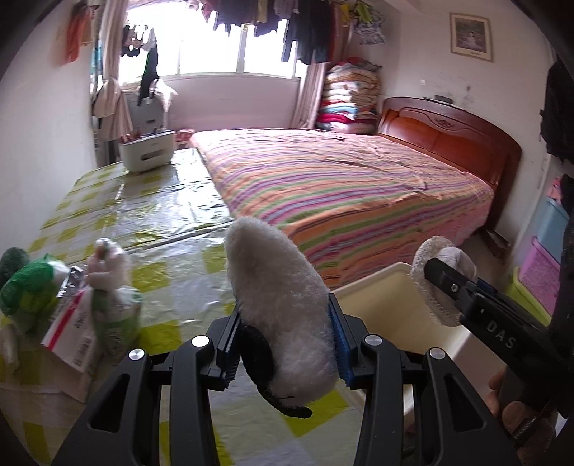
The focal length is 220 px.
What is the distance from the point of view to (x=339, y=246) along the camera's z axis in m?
0.434

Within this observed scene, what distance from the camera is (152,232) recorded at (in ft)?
1.101

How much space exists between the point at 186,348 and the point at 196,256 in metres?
0.248

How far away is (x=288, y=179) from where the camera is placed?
1.816 feet

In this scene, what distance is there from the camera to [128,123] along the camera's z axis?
119.4cm

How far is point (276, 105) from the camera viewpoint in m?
2.463

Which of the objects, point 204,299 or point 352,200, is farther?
point 352,200

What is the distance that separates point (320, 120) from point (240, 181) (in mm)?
2458

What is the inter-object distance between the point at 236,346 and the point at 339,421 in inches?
5.41

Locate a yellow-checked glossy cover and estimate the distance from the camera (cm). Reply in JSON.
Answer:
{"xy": [151, 201], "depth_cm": 43.2}

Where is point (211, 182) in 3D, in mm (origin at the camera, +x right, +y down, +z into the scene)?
(-195, -158, 530)

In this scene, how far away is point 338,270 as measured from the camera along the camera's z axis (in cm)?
45.4

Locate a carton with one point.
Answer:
[72,315]

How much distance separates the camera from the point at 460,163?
1.406 metres

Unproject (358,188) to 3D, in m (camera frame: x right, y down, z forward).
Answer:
(0.192, -0.148, 0.556)

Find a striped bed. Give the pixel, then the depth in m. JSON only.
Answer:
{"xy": [344, 186], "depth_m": 0.546}

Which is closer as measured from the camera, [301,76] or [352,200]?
[352,200]

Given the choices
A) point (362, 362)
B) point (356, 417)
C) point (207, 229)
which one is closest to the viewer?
point (362, 362)

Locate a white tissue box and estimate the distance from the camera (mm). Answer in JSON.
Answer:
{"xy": [147, 151], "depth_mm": 560}

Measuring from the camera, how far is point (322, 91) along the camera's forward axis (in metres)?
2.317

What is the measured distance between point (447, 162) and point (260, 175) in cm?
186.9

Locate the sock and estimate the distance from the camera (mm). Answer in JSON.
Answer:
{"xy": [422, 276], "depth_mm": 146}
